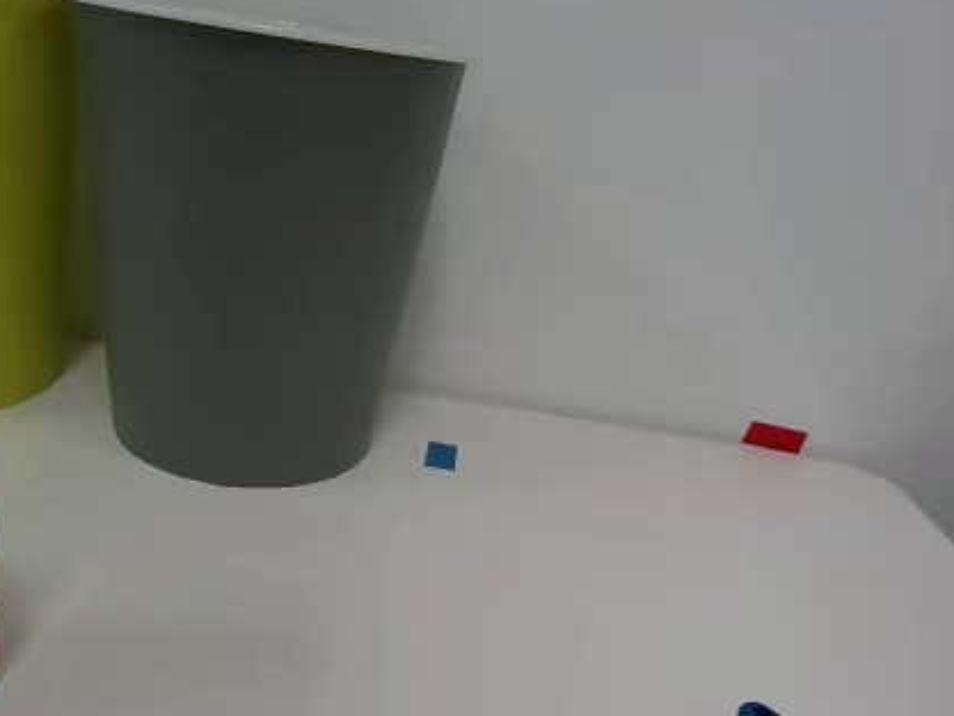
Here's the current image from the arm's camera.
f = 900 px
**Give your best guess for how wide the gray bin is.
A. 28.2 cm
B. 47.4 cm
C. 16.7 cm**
C

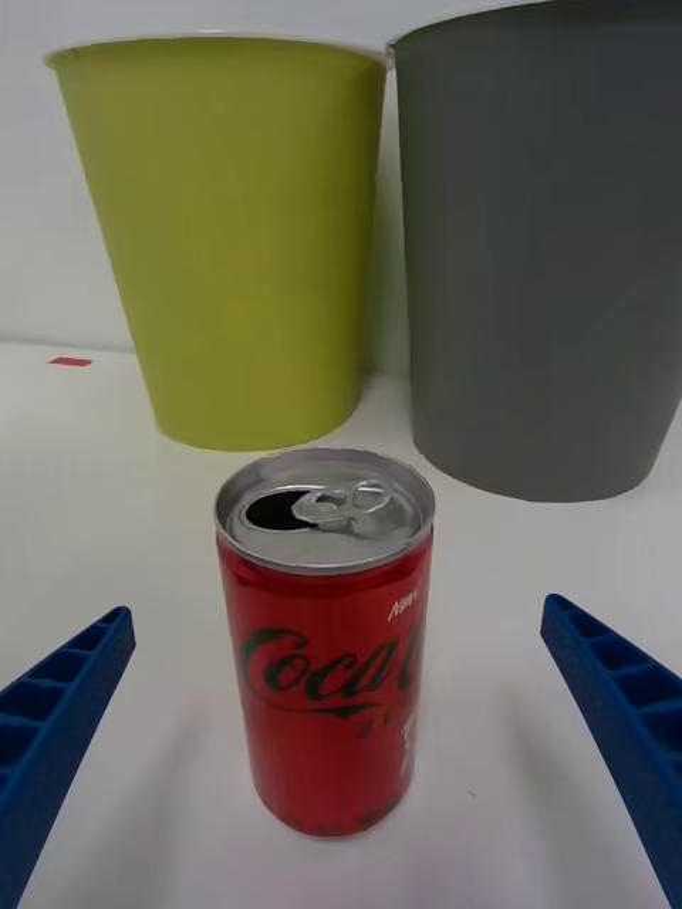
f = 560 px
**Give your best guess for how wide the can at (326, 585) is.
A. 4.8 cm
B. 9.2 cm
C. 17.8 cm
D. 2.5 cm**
A

